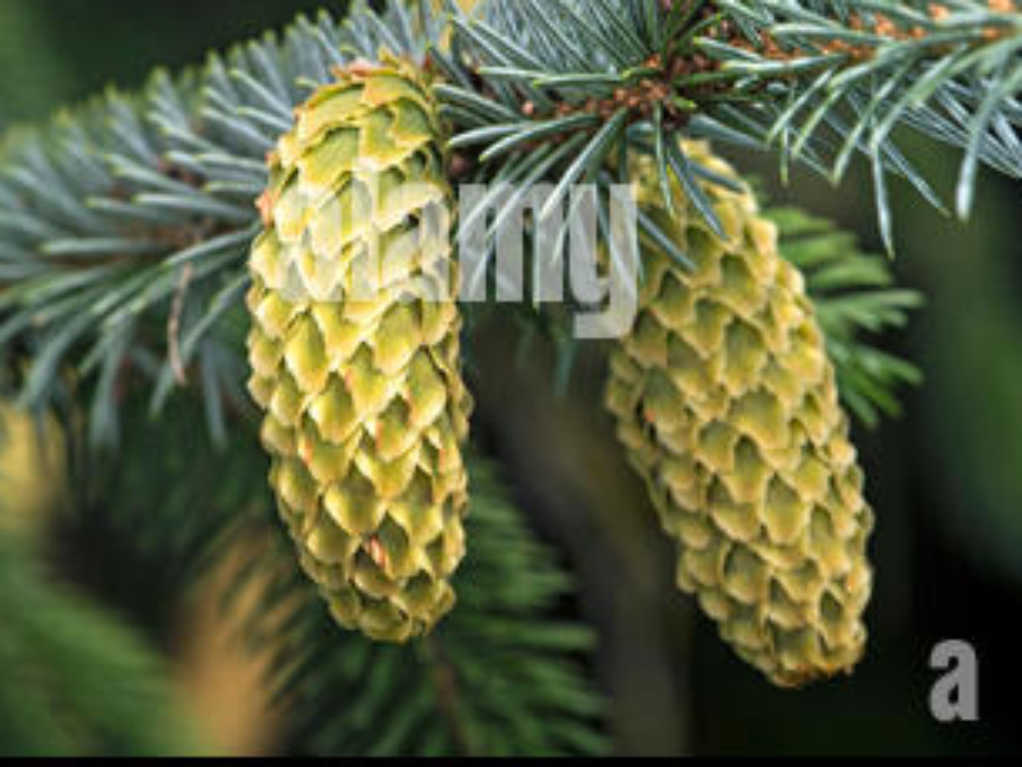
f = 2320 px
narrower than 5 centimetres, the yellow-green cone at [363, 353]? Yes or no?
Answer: Yes.
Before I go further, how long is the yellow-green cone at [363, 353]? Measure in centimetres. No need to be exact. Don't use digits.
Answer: Six centimetres.
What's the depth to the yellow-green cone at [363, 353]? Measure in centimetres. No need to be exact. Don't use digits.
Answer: Twenty-six centimetres.
